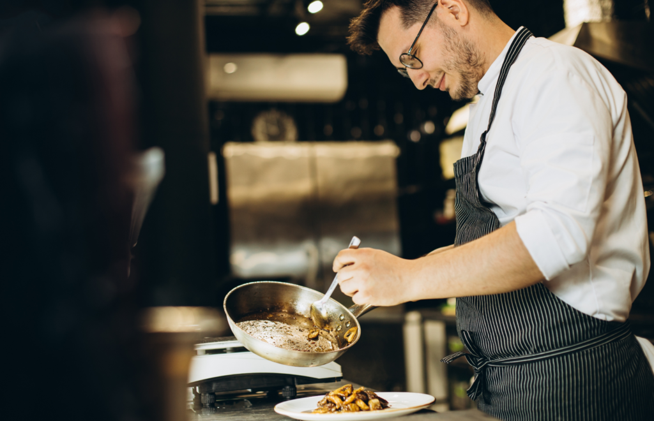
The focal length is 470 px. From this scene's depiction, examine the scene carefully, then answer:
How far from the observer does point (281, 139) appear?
4488 mm

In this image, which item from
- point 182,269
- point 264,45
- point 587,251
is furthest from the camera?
point 264,45

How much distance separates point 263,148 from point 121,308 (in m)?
4.22

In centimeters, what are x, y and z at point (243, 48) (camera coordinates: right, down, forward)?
(-78, -152, 440)

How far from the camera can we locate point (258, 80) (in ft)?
12.3

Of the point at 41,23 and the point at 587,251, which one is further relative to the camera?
the point at 587,251

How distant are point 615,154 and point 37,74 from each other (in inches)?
37.2

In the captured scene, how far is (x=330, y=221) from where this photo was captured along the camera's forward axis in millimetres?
4496

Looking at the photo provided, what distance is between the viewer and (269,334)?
105 cm

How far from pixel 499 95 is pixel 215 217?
3.55 metres

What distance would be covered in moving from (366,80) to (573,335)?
4.16 m

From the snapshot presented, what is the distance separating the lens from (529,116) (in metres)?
0.83

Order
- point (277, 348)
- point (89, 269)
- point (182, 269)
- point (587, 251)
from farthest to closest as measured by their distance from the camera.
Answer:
point (182, 269)
point (277, 348)
point (587, 251)
point (89, 269)

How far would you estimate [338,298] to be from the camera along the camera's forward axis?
13.4 ft

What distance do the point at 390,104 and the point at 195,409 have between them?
4063 mm

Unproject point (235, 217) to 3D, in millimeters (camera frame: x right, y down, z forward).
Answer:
(-831, 67, 4250)

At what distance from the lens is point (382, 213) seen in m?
4.65

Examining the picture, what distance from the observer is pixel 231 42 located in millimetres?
4363

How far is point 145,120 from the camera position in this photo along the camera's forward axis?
0.95 ft

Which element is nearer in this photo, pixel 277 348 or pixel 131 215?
pixel 131 215

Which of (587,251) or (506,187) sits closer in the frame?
(587,251)

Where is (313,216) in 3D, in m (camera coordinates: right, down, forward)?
(-0.12, 0.06, 4.47)

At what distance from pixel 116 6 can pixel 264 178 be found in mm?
4128
